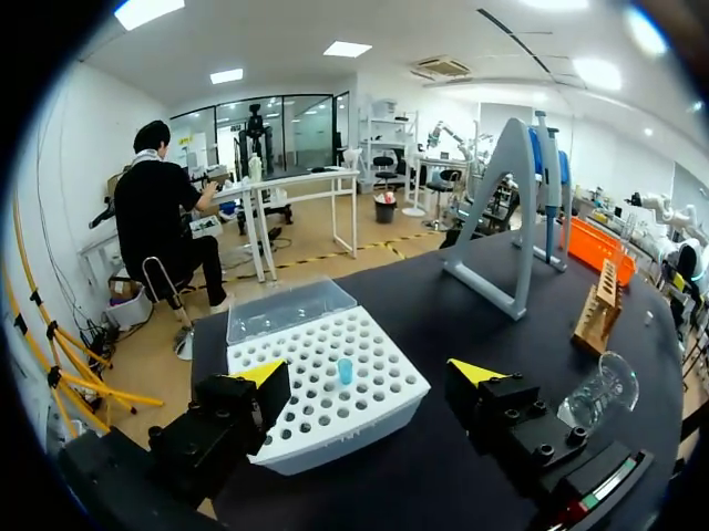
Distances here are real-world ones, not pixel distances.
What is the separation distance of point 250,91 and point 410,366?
603.0 centimetres

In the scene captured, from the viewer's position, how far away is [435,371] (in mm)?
229

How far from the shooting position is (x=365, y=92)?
3641 mm

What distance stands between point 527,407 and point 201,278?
2.276m

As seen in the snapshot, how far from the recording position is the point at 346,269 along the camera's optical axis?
1882 millimetres

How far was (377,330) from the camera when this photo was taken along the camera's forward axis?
194 mm

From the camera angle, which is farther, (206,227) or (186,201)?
(206,227)

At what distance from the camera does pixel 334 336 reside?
0.186 meters

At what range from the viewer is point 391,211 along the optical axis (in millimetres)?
2670

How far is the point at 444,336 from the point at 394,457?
16.0 centimetres

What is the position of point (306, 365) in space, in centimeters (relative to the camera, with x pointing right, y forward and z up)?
(-4.3, 15.9, -6.4)

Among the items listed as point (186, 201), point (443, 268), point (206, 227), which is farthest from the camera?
point (206, 227)

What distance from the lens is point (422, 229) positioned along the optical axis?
2657 millimetres

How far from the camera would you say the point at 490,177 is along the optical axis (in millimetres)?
275

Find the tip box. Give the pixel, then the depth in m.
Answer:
[322,410], 0.128 m

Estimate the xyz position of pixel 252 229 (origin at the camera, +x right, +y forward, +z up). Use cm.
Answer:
(-79.6, 148.9, 33.4)

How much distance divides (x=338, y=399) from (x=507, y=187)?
213.0 cm

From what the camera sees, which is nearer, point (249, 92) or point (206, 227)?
point (206, 227)
